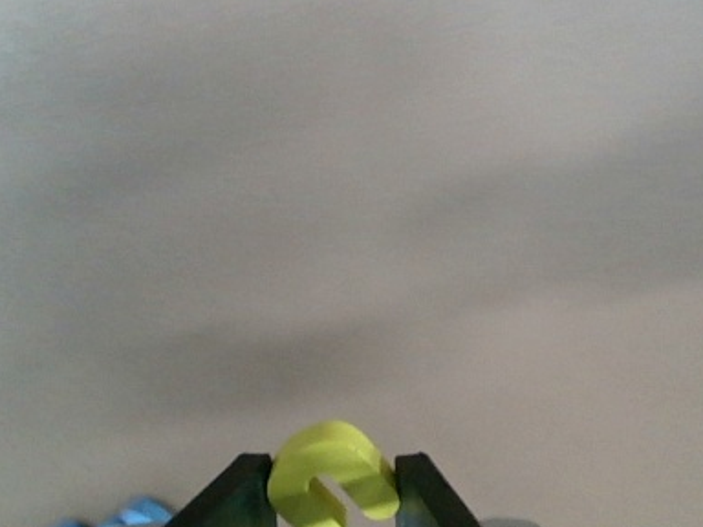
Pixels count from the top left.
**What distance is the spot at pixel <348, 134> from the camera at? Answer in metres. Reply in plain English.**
The z-distance from the camera to the spot at pixel <348, 134> is 0.216m.

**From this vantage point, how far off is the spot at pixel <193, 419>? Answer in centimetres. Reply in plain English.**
Measured from the camera, the spot at pixel <193, 419> is 26.3cm away.

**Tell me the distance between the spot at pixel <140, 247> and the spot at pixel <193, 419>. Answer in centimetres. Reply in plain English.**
The distance from the spot at pixel <140, 247> to the spot at pixel <193, 419> is 6.9cm.

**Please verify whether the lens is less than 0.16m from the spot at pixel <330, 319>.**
No.

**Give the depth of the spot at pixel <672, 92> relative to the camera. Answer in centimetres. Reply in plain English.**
The range from the camera to the spot at pixel <672, 92> is 20.8cm.

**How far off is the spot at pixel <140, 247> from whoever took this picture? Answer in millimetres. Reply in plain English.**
The spot at pixel <140, 247> is at a depth of 234mm.

